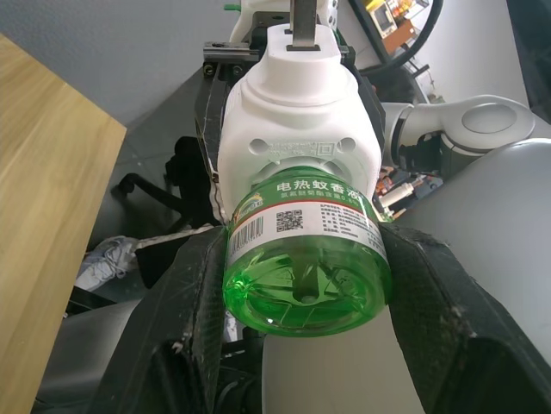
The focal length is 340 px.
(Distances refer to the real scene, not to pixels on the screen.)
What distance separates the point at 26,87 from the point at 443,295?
19.96 inches

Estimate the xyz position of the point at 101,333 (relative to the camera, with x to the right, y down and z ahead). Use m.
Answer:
(-0.201, 0.150, 0.400)

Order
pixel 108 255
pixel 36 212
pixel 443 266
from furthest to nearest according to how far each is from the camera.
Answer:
pixel 108 255 → pixel 36 212 → pixel 443 266

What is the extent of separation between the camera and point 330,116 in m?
0.094

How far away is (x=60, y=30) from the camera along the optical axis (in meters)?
0.642

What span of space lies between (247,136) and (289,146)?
0.040ft

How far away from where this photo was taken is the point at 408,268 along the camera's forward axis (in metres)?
0.075

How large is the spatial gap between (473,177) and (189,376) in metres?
0.262

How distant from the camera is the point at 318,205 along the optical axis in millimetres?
80

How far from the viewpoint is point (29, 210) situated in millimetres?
330

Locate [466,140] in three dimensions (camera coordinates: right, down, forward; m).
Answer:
(0.174, -0.059, 0.302)

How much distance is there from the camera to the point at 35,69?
0.442 meters

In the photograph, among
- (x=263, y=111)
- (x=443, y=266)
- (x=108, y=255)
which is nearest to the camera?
(x=443, y=266)

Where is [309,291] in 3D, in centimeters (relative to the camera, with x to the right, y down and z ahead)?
(0.9, 2.0, 8.1)

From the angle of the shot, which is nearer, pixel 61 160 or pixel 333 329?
pixel 333 329

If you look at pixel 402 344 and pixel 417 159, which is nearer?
pixel 402 344

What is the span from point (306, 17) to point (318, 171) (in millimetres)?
51

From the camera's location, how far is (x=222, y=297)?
8.2 cm

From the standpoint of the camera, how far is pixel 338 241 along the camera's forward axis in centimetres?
7.4

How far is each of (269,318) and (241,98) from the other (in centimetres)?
6.3

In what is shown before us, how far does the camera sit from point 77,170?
0.406 metres

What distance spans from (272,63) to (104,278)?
1.227 metres

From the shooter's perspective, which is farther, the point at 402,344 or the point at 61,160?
the point at 61,160
